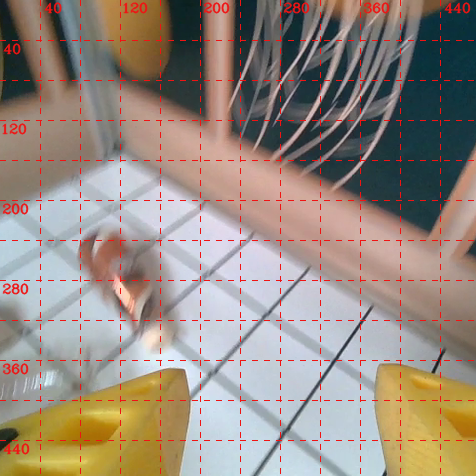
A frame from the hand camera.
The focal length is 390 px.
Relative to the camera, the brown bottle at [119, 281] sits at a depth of 18 in.
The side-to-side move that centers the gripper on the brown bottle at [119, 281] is 7 in to the left.
